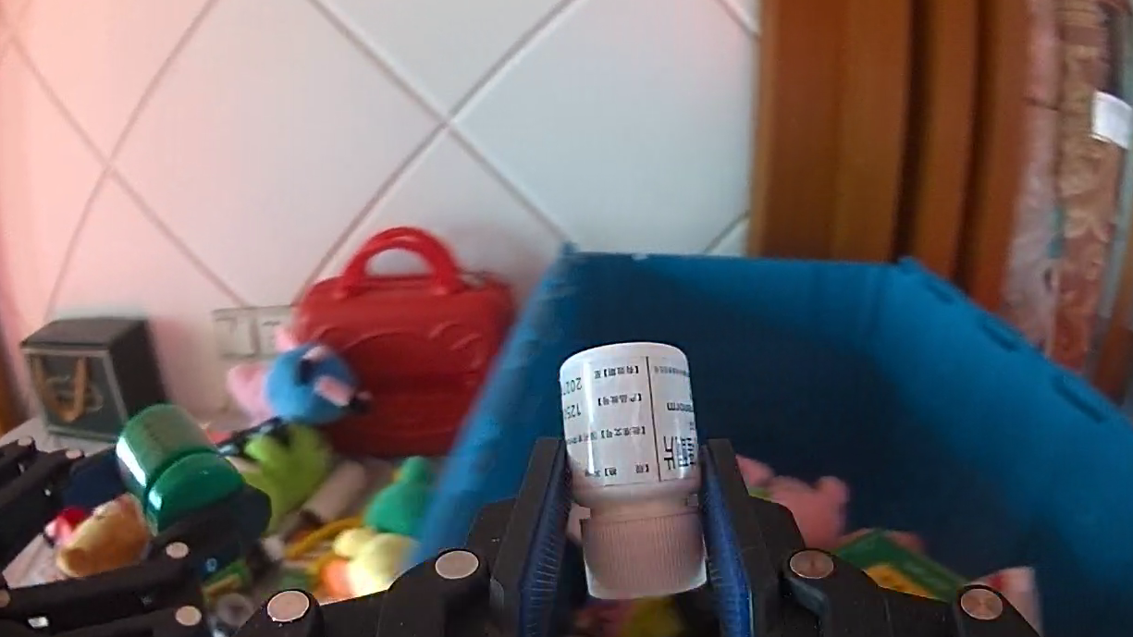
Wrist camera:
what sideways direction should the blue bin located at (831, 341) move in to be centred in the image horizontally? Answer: left
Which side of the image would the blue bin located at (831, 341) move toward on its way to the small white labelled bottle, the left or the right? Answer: left
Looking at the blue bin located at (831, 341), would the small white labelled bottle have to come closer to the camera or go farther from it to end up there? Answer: farther
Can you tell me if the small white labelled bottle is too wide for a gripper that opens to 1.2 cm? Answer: yes
